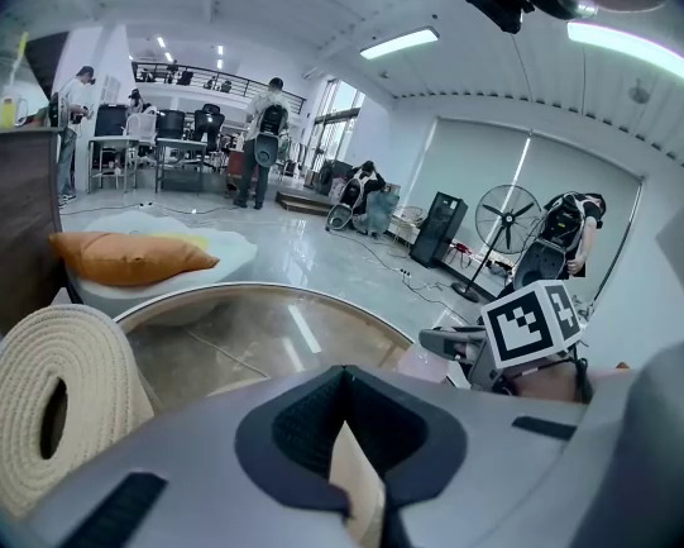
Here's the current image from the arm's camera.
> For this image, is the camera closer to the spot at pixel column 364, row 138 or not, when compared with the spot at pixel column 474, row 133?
No.
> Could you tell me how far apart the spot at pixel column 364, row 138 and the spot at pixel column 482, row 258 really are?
Roughly 3.73 metres.
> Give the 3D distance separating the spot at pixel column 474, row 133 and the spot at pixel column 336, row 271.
Roughly 3.24 metres.
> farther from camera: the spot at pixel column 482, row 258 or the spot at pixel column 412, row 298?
The spot at pixel column 482, row 258.
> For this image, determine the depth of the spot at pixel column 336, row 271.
Roughly 1.59 metres.
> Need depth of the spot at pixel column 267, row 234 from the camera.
Roughly 1.81 metres.
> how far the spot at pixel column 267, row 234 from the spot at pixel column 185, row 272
Roughly 1.38 metres.
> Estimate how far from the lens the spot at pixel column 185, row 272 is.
Roughly 0.50 metres.
